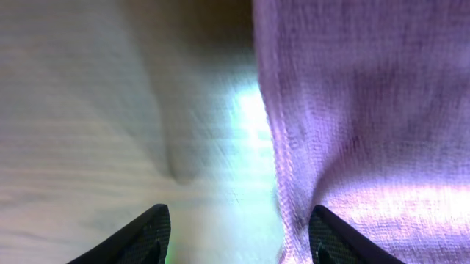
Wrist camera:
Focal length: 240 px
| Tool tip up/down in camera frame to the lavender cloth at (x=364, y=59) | up |
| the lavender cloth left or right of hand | right |
